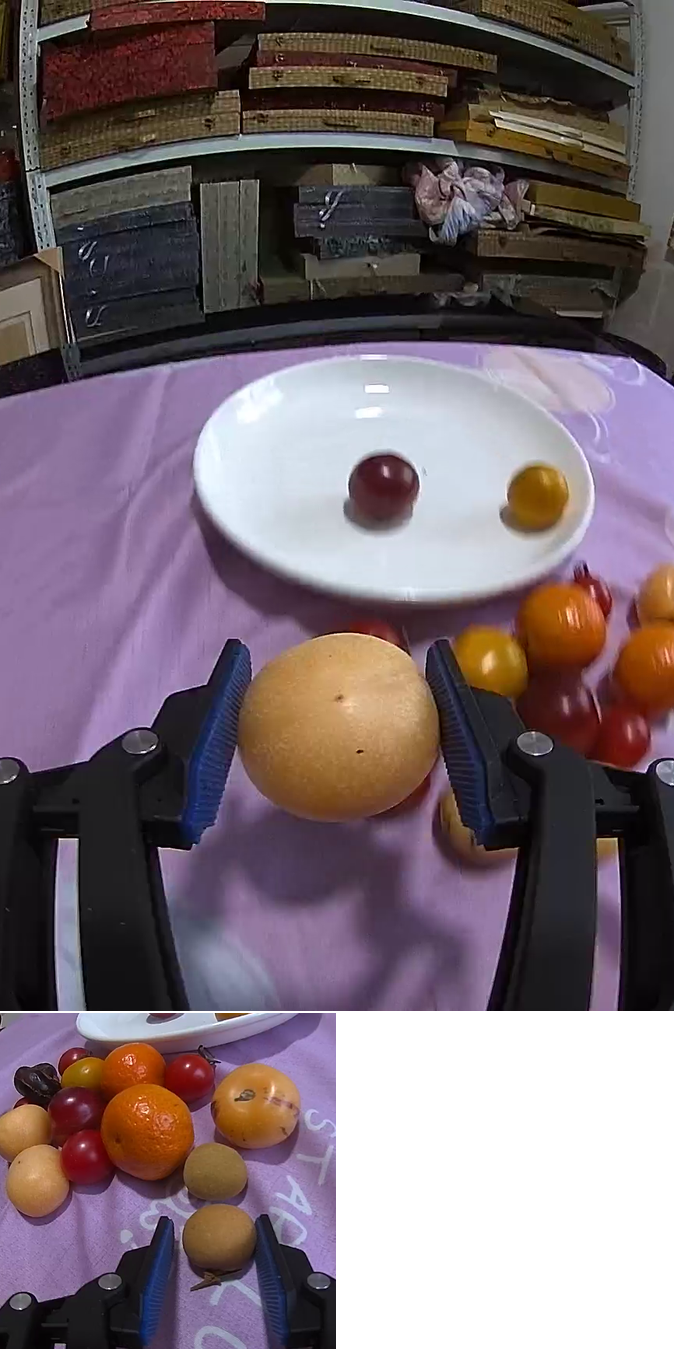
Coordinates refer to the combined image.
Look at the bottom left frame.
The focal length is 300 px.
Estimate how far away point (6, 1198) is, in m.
0.173
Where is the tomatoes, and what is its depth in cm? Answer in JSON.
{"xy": [85, 1156], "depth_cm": 14.8}
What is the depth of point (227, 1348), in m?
0.100
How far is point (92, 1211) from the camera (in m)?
0.151
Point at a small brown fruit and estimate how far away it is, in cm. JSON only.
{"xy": [218, 1238], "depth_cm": 10.9}
